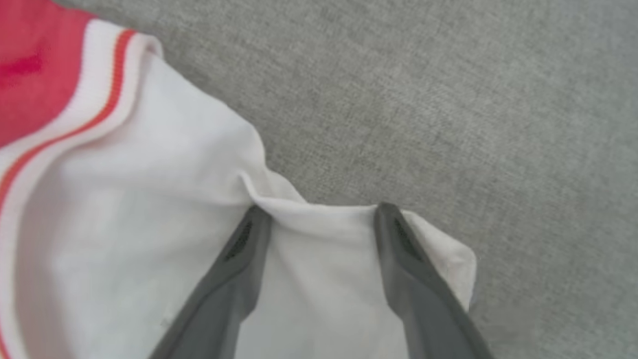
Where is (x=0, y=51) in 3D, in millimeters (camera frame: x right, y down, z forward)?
(-85, -34, 84)

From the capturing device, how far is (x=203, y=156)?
0.092 meters

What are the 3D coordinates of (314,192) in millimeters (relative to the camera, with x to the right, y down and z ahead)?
(-1, 4, 98)

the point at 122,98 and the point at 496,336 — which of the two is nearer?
the point at 122,98

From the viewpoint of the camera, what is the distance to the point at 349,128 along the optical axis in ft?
0.325

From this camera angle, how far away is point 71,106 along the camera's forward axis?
86 mm

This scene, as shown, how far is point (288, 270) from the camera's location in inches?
3.88

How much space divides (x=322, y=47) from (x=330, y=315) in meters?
0.078

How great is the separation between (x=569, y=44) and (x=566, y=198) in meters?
0.052

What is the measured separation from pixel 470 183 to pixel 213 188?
0.077m

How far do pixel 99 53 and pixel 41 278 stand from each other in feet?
0.203

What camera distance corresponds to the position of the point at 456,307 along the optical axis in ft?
0.243

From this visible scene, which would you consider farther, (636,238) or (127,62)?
(636,238)

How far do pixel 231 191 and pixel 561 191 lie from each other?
10.6cm

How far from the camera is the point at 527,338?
4.40 inches

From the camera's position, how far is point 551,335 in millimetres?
113

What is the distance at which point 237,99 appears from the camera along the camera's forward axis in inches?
3.72

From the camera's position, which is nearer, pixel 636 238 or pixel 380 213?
pixel 380 213

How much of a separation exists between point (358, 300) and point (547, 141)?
0.262 ft

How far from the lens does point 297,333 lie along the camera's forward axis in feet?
0.327

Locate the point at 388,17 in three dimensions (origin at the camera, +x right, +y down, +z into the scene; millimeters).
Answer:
(21, -50, 101)
